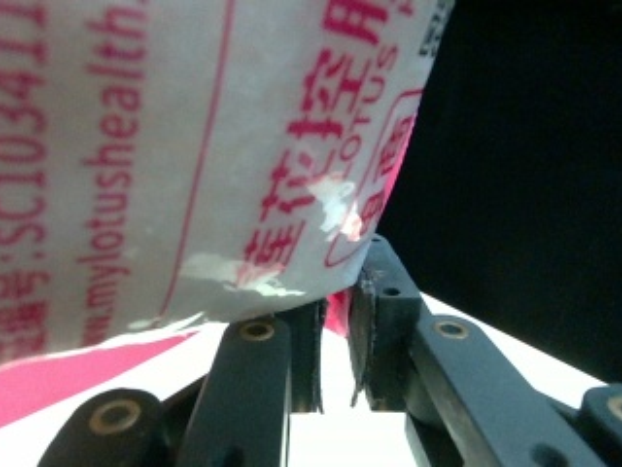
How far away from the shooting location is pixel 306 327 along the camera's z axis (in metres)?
0.08

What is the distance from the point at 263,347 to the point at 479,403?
3.2 centimetres

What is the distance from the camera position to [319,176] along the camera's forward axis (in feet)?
0.21

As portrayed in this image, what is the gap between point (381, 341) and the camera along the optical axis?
78 millimetres

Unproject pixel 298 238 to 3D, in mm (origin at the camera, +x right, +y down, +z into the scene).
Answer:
(-2, 1, 69)

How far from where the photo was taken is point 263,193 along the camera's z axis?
0.06 metres

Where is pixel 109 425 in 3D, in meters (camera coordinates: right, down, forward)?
(-0.027, 0.025, 0.054)

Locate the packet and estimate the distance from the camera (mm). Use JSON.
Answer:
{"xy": [123, 146], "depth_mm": 47}

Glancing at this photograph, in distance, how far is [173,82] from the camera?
0.05 meters

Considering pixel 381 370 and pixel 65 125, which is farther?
pixel 381 370

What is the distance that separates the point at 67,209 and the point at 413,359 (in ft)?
0.19

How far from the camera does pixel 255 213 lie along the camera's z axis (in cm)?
6.1

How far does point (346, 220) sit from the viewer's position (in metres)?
0.07

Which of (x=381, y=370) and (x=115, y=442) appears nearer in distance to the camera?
(x=115, y=442)

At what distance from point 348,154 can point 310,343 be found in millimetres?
38

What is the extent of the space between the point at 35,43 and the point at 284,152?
0.100 feet

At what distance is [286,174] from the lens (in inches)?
2.37
